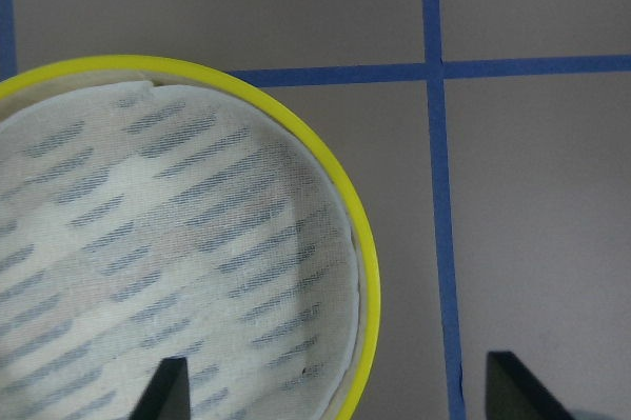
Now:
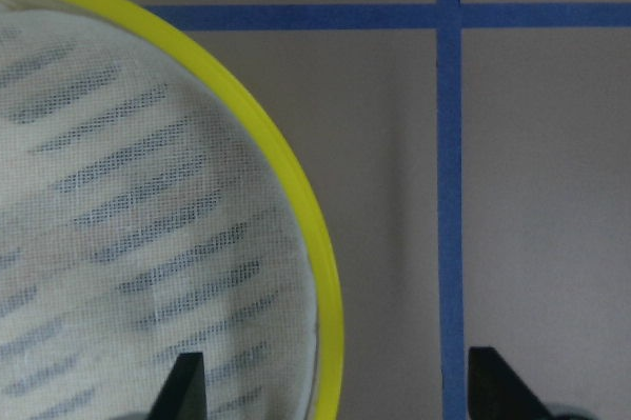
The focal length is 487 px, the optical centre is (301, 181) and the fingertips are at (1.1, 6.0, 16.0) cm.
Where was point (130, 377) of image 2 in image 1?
[228, 330]
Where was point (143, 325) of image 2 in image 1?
[237, 293]
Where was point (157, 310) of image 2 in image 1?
[246, 282]
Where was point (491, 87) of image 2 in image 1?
[466, 119]
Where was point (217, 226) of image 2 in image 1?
[285, 223]
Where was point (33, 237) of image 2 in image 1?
[159, 235]
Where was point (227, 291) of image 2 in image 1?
[293, 267]
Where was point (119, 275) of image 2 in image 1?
[219, 259]
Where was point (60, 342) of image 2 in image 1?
[179, 308]
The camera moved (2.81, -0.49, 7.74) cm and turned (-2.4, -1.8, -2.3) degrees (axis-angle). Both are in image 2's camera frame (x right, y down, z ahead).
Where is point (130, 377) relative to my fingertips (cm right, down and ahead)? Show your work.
Match in image 1: (228, 330)
Lens distortion: small
With the camera's turn undone = (228, 330) rotated by (2.4, 1.8, 2.3) degrees = (239, 305)
Parallax in x = 239 − 130 = 109 px
Pixels from centre = 239 − 301 = -62 px
Depth = (focal length × move right − pixels from centre × move ahead) ÷ parallax = (487 × 2.81 − (-62) × 7.74) ÷ 109 = (1368.47 − (-479.88)) ÷ 109 = 1848.35 ÷ 109 = 17.0 cm
Right of the camera = (x − centre x) × depth ÷ focal length = (130 − 301) × 17.0 ÷ 487 = -6.0 cm
Down from the camera = (y − centre y) × depth ÷ focal length = (377 − 181) × 17.0 ÷ 487 = 6.8 cm
Offset = (right, down, depth) − fingertips = (-6.0, 6.8, 17.0) − (1.1, 6.0, 16.0) = (-7.1, 0.8, 1.0) cm
If I closed now, would that point be between the fingertips? no
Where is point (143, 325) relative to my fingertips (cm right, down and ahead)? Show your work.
Match in image 1: (237, 293)
Lens distortion: small
With the camera's turn undone = (237, 293) rotated by (2.4, 1.8, 2.3) degrees = (249, 269)
Parallax in x = 249 − 143 = 106 px
Pixels from centre = 249 − 301 = -52 px
Depth = (focal length × move right − pixels from centre × move ahead) ÷ parallax = (487 × 2.81 − (-52) × 7.74) ÷ 106 = (1368.47 − (-402.48)) ÷ 106 = 1770.95 ÷ 106 = 16.7 cm
Right of the camera = (x − centre x) × depth ÷ focal length = (143 − 301) × 16.7 ÷ 487 = -5.4 cm
Down from the camera = (y − centre y) × depth ÷ focal length = (325 − 181) × 16.7 ÷ 487 = 4.9 cm
Offset = (right, down, depth) − fingertips = (-5.4, 4.9, 16.7) − (1.1, 6.0, 16.0) = (-6.5, -1.1, 0.7) cm
If I closed now, would that point be between the fingertips? no
